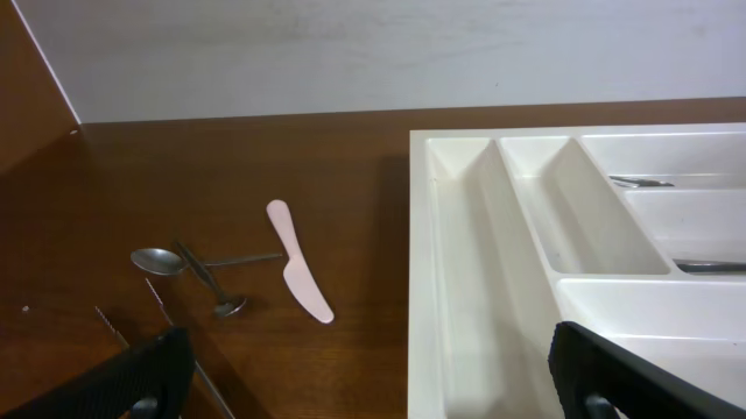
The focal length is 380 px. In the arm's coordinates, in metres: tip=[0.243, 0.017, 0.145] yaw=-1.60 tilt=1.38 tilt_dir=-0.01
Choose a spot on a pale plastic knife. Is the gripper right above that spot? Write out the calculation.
Pale plastic knife: pixel (298, 279)
Going straight down, the gripper lands: below the picture
Gap right in the picture ≈ -0.074 m
Gap up in the picture ≈ 0.166 m
Picture right, in the arm's axes = (cos(yaw), sin(yaw)) = (cos(-1.60), sin(-1.60)) = (-0.029, -1.000)
Picture up, in the arm's axes = (-sin(yaw), cos(yaw)) = (1.000, -0.029)
Move = gap right × picture right + gap up × picture up = -0.074 × (-0.029, -1.000) + 0.166 × (1.000, -0.029) = (0.168, 0.069) m
New position = tip + move = (0.243, 0.017) + (0.168, 0.069) = (0.411, 0.086) m
Length of the move = √(0.168² + 0.069²) = 0.182 m
Lined up (within 0.02 m)? 0.182 ≥ 0.02, so no
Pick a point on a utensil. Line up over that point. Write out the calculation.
Utensil: pixel (231, 304)
Going straight down, the gripper lands: below the picture
Gap right in the picture ≈ -0.125 m
Gap up in the picture ≈ 0.141 m
Picture right, in the arm's axes = (cos(yaw), sin(yaw)) = (cos(-1.60), sin(-1.60)) = (-0.029, -1.000)
Picture up, in the arm's axes = (-sin(yaw), cos(yaw)) = (1.000, -0.029)
Move = gap right × picture right + gap up × picture up = -0.125 × (-0.029, -1.000) + 0.141 × (1.000, -0.029) = (0.145, 0.121) m
New position = tip + move = (0.243, 0.017) + (0.145, 0.121) = (0.388, 0.138) m
Length of the move = √(0.145² + 0.121²) = 0.189 m
Lined up to begin with (within 0.02 m)? 0.189 ≥ 0.02, so no
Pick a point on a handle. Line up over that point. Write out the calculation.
Handle: pixel (278, 211)
Going straight down, the gripper lands: below the picture
Gap right in the picture ≈ -0.113 m
Gap up in the picture ≈ 0.265 m
Picture right, in the arm's axes = (cos(yaw), sin(yaw)) = (cos(-1.60), sin(-1.60)) = (-0.029, -1.000)
Picture up, in the arm's axes = (-sin(yaw), cos(yaw)) = (1.000, -0.029)
Move = gap right × picture right + gap up × picture up = -0.113 × (-0.029, -1.000) + 0.265 × (1.000, -0.029) = (0.268, 0.105) m
New position = tip + move = (0.243, 0.017) + (0.268, 0.105) = (0.511, 0.122) m
Length of the move = √(0.268² + 0.105²) = 0.288 m
Lined up to begin with (within 0.02 m)? 0.288 ≥ 0.02, so no
